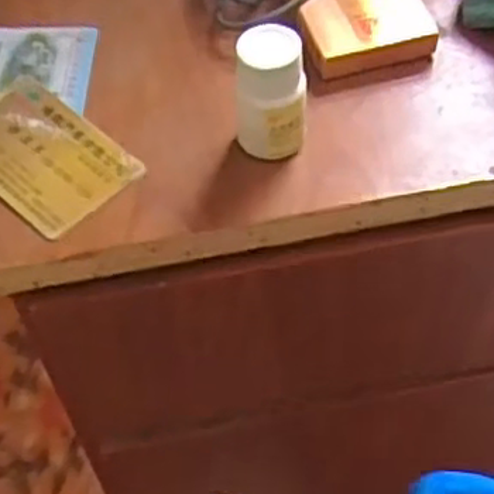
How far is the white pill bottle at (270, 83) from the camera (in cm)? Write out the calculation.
Endpoints: (272, 22), (273, 160)
True span ≈ 5.7 cm
Span in the image = sqrt((273 - 272)^2 + (160 - 22)^2) = 138 px
Focal length ≈ 900 px
Distance from the camera = focal length * true span / span in the image = 900 * 5.7 / 138 = 37.2 cm
